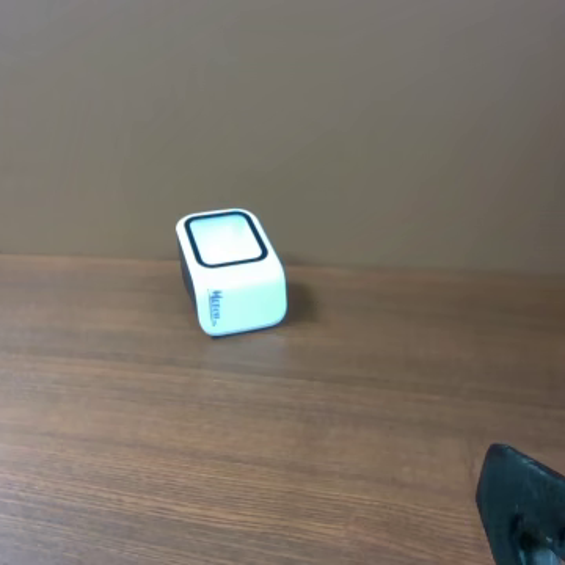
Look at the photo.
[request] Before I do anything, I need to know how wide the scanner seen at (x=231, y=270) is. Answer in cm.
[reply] Approximately 9.3 cm
